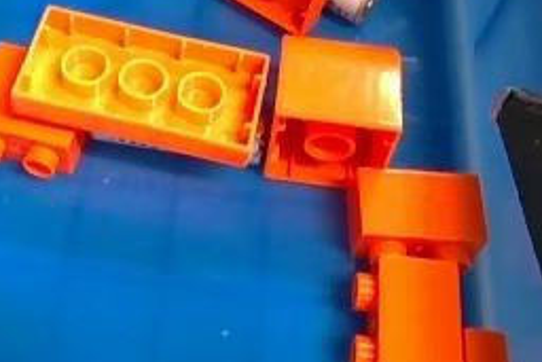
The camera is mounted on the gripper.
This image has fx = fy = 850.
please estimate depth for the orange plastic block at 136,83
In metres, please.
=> 0.210 metres
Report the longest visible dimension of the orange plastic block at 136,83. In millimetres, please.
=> 59 millimetres
